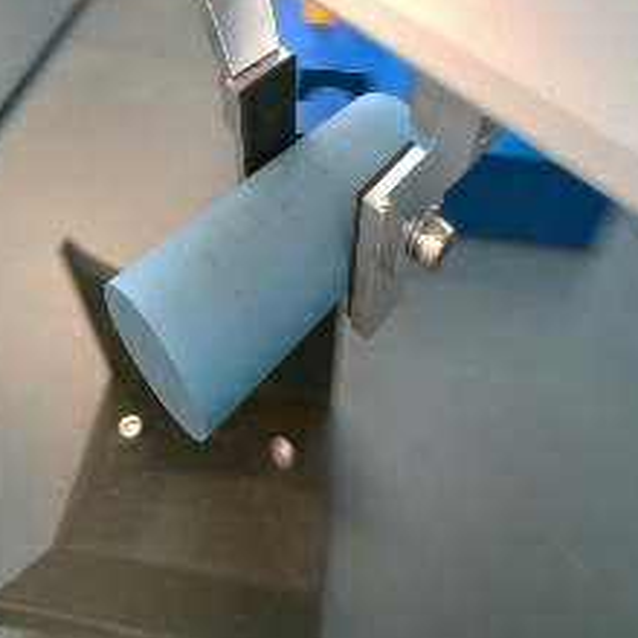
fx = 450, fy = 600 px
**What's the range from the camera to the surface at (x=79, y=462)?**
21.7 cm

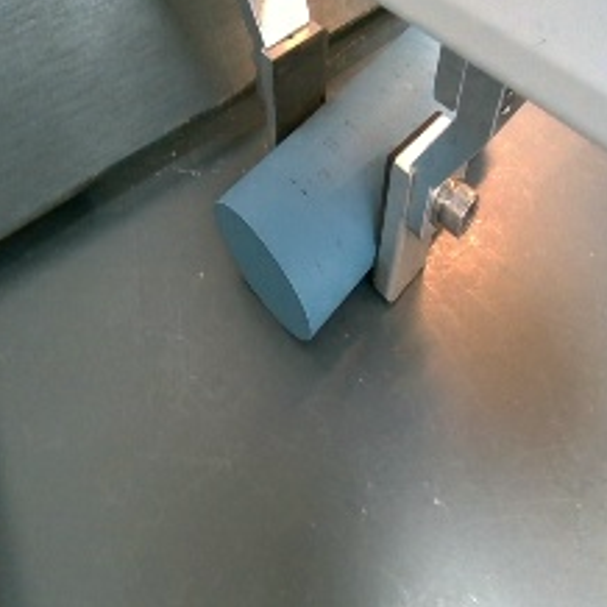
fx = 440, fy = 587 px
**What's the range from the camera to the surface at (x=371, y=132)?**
13.5 cm

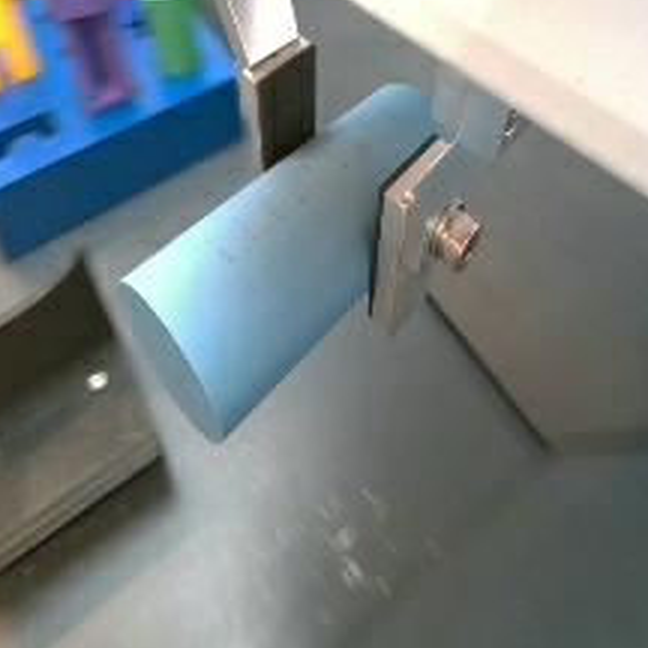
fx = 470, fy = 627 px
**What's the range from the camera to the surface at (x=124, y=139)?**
38.2 cm

